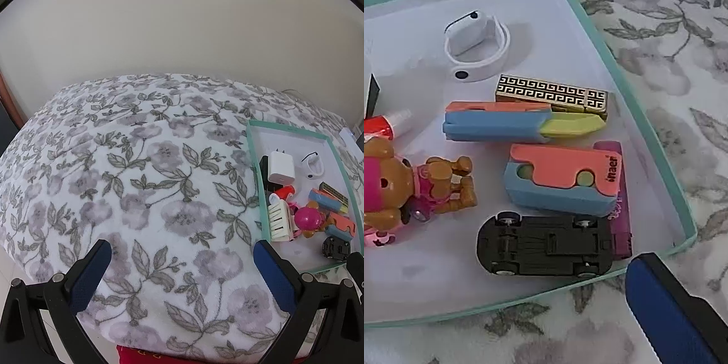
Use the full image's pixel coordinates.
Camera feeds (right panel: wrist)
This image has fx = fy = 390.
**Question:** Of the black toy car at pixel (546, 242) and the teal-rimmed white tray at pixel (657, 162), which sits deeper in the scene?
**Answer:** teal-rimmed white tray

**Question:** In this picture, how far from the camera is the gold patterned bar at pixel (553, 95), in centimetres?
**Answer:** 26.8

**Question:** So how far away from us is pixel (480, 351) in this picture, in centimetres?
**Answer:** 20.4

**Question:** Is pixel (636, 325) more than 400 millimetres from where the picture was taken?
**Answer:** No.

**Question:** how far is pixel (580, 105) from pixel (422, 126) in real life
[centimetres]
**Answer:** 11.4

